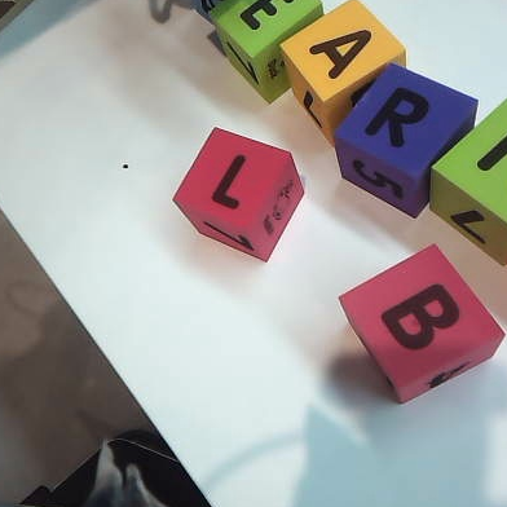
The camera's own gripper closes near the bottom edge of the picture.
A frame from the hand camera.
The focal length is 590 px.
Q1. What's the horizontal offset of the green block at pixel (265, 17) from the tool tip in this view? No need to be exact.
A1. right by 55mm

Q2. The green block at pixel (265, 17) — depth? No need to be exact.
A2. 354mm

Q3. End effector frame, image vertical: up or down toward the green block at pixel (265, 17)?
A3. up

